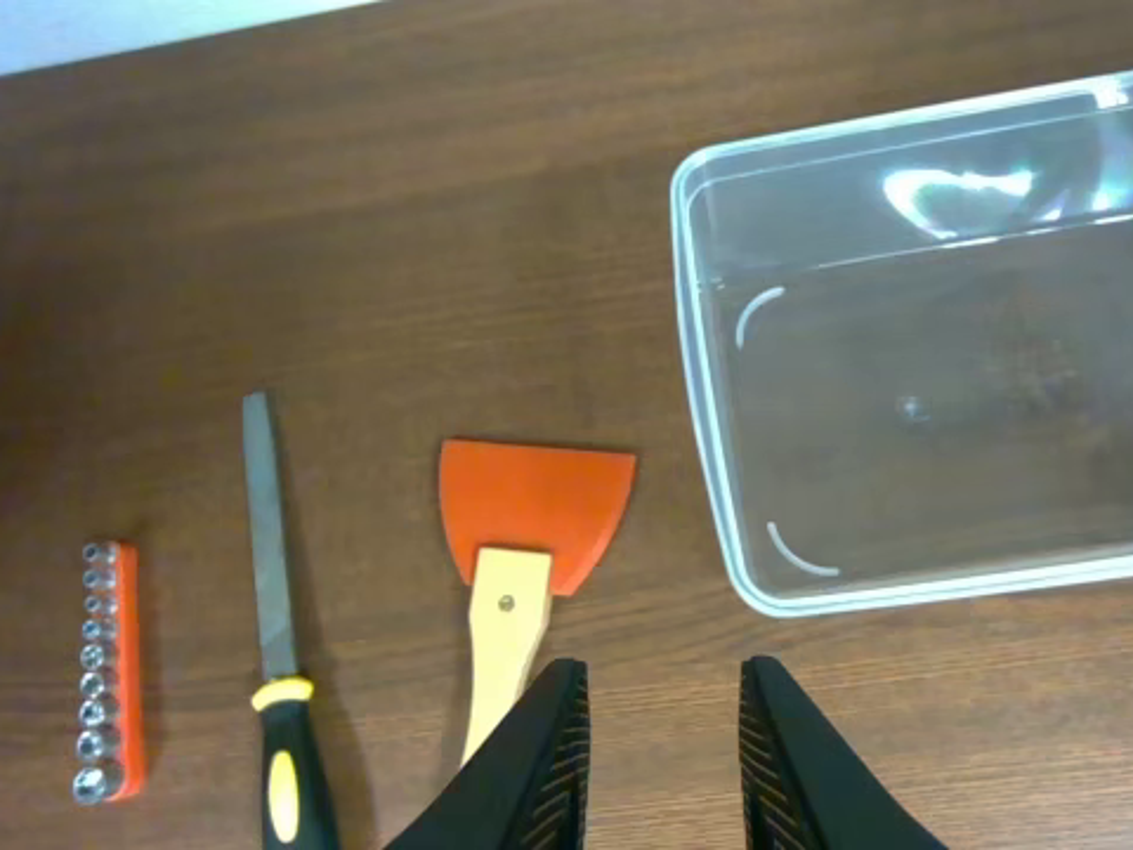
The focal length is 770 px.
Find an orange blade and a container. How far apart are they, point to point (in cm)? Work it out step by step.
Orange blade: at (534, 497), depth ≈ 37.2 cm
Container: at (1053, 296), depth ≈ 37.8 cm
Offset across the image ≈ 27.4 cm
Depth offset = 37.8 - 37.2 = 0.6 cm
Total distance = sqrt(offset across the image^2 + depth offset^2) = sqrt(27.4^2 + 0.6^2) = 27.4 cm
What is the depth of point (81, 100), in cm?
49.1
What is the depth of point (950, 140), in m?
0.32
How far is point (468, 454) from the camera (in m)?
0.38
